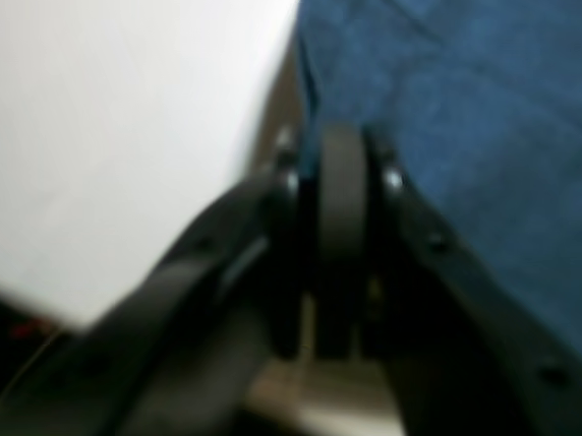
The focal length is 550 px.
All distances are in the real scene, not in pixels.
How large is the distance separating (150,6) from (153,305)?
0.455 feet

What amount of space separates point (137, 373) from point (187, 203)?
103 mm

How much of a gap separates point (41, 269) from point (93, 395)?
0.105 metres

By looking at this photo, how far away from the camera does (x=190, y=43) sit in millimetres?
180

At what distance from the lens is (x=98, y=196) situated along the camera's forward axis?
16.1cm

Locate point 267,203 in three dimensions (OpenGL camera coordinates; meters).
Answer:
(-0.004, 0.003, -0.098)

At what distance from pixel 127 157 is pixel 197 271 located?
0.096 metres

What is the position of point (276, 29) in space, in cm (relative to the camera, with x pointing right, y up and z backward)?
(-0.5, 6.3, -18.3)

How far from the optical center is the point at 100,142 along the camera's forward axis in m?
0.167

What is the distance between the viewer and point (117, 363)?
2.52 inches

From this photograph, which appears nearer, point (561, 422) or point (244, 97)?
point (561, 422)

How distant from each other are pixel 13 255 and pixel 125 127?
48 millimetres

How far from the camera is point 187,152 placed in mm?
168

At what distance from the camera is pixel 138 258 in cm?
15.6

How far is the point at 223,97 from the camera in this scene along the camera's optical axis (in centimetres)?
17.5

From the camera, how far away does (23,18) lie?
177 mm

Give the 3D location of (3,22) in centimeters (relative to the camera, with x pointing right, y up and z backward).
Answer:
(-9.0, 6.2, -17.6)

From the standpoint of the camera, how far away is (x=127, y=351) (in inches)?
2.59

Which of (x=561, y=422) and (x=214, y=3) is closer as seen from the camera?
(x=561, y=422)

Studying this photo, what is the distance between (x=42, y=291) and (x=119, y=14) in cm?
9.1
